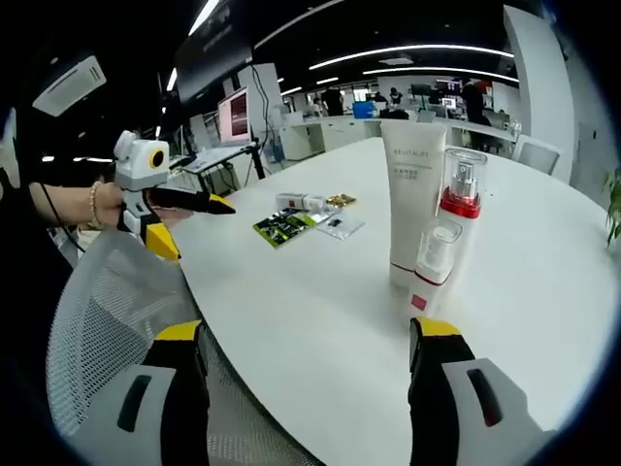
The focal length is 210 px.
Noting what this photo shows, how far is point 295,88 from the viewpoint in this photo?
180.19 inches

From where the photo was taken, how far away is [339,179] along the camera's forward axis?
22.92 inches

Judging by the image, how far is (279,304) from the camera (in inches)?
9.91

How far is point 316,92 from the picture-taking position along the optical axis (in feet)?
15.001

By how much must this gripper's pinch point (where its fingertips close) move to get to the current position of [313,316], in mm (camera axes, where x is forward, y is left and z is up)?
(99, 4, -42)

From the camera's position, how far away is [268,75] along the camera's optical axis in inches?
138.00

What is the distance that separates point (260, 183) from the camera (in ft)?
2.303

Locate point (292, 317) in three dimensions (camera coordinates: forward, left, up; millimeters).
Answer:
(231, 18, -100)

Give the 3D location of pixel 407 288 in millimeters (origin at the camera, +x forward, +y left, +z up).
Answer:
(226, -122, -67)

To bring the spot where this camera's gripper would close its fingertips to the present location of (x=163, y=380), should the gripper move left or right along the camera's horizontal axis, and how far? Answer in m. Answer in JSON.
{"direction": "left", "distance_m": 0.068}

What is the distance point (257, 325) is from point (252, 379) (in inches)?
2.80

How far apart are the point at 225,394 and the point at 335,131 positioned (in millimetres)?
3070

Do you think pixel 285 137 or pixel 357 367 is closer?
pixel 357 367

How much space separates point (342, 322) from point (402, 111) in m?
2.692

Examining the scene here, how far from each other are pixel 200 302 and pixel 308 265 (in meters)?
0.179

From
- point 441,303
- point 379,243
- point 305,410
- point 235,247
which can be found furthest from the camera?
point 235,247

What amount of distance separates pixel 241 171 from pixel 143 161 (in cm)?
198.1

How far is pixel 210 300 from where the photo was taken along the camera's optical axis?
27.6cm

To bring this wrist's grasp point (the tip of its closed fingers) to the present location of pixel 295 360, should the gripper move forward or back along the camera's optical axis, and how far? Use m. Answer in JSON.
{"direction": "forward", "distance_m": 0.056}

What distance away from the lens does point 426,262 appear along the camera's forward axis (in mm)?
136

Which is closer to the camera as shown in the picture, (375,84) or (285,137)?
(285,137)

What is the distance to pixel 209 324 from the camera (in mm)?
237

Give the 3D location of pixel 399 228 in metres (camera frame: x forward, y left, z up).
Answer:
(0.195, -0.093, 0.005)

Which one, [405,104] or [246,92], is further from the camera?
[405,104]

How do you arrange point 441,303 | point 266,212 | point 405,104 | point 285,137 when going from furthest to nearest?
point 405,104
point 285,137
point 266,212
point 441,303

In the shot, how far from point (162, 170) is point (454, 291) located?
422 mm

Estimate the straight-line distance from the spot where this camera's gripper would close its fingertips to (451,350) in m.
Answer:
0.084
